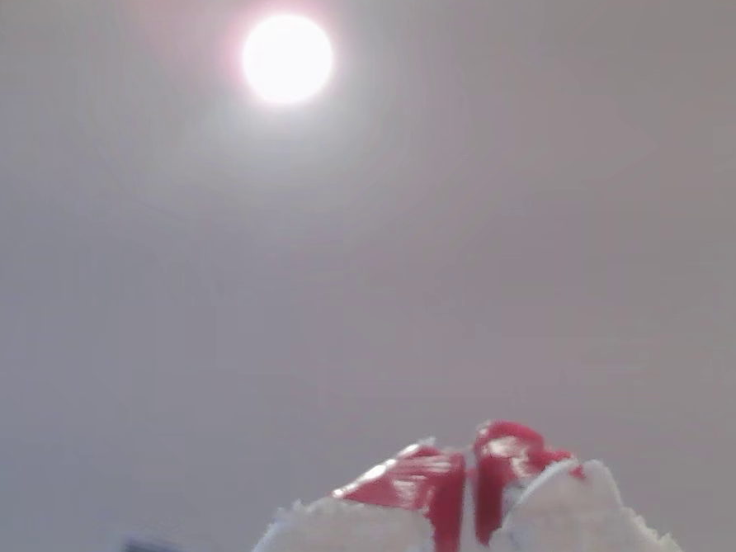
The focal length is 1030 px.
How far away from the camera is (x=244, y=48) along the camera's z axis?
29.63 inches

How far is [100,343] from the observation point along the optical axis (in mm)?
715

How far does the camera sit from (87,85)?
2.412 ft

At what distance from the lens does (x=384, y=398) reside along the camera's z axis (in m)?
0.734

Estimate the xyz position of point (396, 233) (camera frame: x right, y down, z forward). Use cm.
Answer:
(2.1, -3.1, 74.9)

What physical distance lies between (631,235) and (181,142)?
0.350 metres

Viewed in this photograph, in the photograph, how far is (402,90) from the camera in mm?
762

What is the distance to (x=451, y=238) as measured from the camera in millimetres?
753

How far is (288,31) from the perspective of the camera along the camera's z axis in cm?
75.8

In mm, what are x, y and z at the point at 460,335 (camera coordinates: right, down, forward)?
(68, 44, 746)

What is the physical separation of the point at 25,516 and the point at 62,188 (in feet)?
0.808

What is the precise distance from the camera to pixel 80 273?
71.9 centimetres

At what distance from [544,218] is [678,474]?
8.96 inches

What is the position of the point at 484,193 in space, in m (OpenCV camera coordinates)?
(0.087, -0.062, 0.760)

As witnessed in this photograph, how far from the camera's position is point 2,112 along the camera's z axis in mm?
726

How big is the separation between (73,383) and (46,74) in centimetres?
23.5

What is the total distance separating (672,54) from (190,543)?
541mm

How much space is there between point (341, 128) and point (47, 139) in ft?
0.729
